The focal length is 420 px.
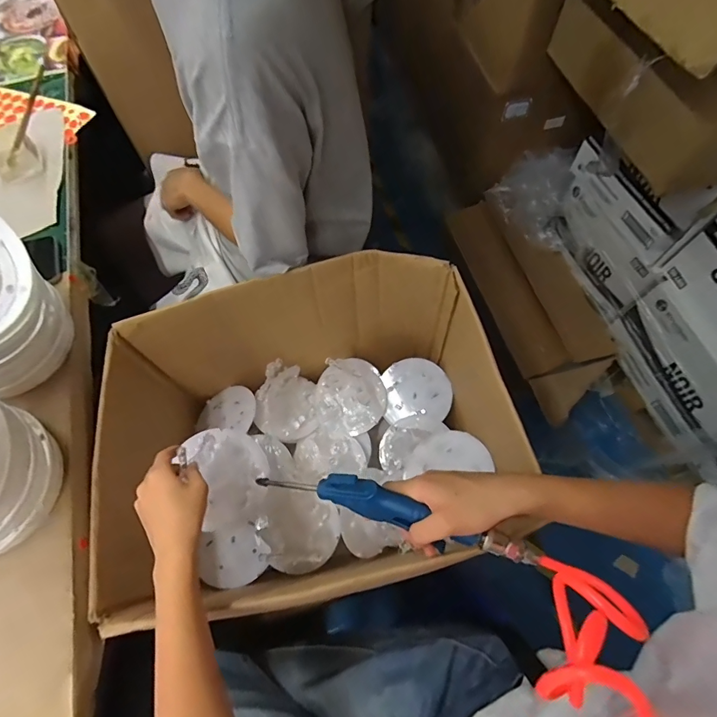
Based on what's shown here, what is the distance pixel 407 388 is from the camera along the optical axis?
2.481 ft

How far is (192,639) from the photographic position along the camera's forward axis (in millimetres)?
337

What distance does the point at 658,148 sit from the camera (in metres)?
0.766

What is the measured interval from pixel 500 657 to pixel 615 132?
36.94 inches

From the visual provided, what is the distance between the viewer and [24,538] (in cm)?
39.9

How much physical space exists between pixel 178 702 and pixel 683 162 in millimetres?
1040

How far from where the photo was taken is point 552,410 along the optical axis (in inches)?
43.69

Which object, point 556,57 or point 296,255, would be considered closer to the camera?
point 296,255

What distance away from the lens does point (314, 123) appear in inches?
17.19

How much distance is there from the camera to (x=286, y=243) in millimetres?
511

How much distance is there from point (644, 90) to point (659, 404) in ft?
2.490

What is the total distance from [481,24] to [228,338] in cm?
109.0

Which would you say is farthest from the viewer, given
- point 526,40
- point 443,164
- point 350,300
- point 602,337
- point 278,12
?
point 443,164

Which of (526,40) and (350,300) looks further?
(526,40)

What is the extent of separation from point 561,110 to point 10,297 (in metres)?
1.293

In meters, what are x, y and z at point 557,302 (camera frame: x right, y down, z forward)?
(0.611, -0.170, 1.287)

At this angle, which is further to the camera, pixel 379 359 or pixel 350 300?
pixel 379 359

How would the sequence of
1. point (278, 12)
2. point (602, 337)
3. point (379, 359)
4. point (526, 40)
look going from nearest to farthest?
point (278, 12), point (379, 359), point (526, 40), point (602, 337)

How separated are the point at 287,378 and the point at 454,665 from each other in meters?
0.480

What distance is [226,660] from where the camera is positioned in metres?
0.531

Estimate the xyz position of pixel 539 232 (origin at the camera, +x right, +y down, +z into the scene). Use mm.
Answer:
(576, -398, 1328)

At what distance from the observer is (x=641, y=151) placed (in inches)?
31.28

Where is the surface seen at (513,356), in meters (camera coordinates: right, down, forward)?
(0.434, -0.006, 1.170)
